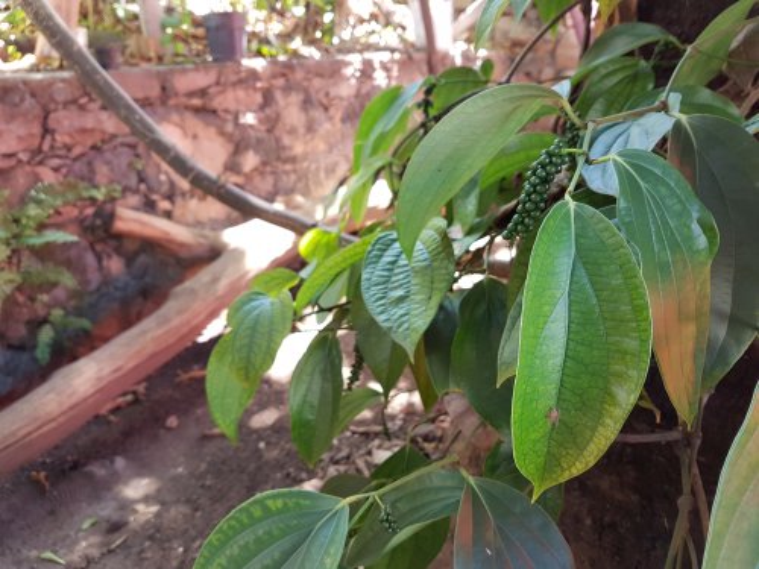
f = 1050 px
Input: Q: distance between the thin green stem at (399, 481) and the black peppercorn cluster at (539, 184)? Report lengths in metres.
Output: 0.216 m.
Input: Compute the depth of the black peppercorn cluster at (539, 184) in camera coordinates. Report lengths in metres.
Output: 0.604 m.
Input: What is the distance between the camera and the large glossy leaf at (576, 346)? Report lengths in metres.
Output: 0.554 m.
